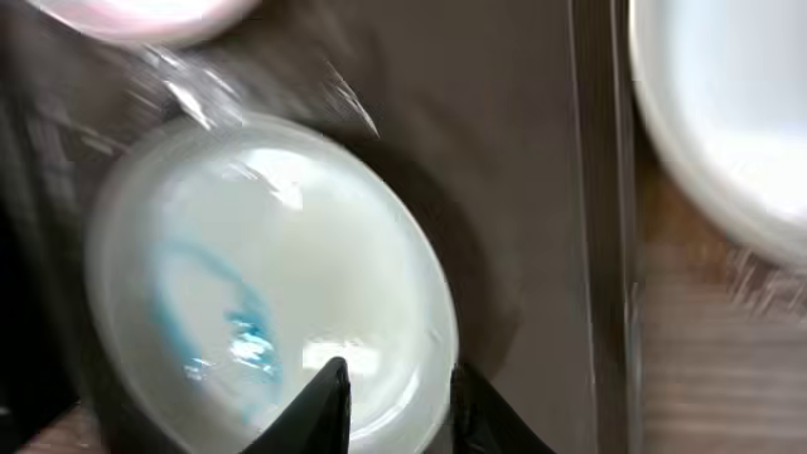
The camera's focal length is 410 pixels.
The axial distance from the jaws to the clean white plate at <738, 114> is 2.1 inches.
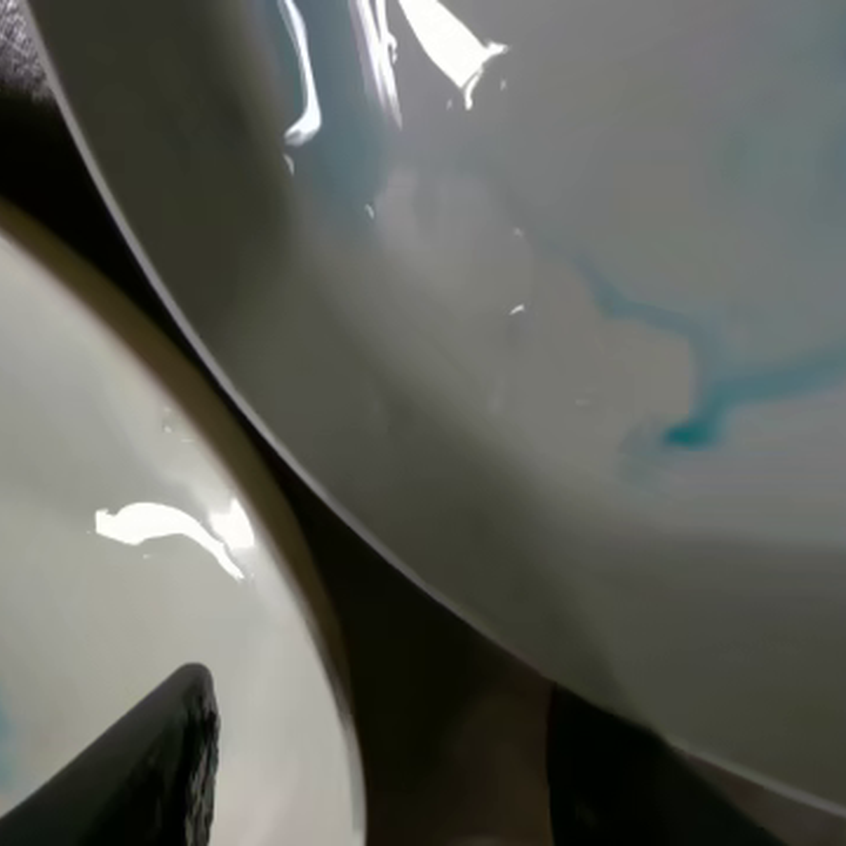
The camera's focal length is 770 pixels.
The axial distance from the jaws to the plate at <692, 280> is 0.5 inches.
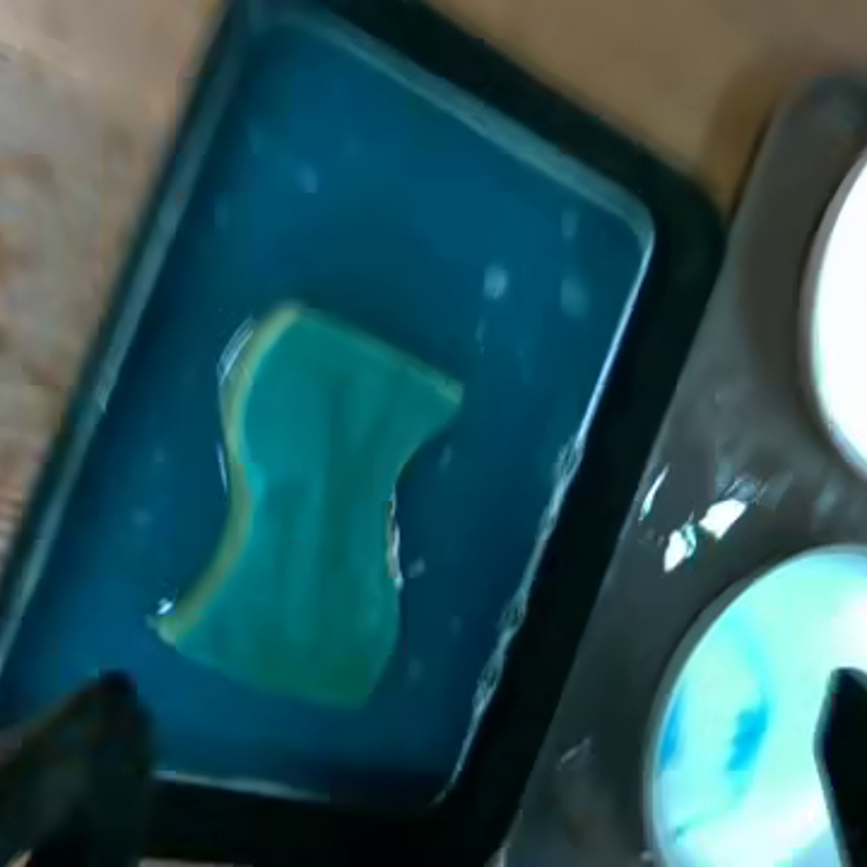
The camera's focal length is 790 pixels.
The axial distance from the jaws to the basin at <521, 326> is 8.5 inches.
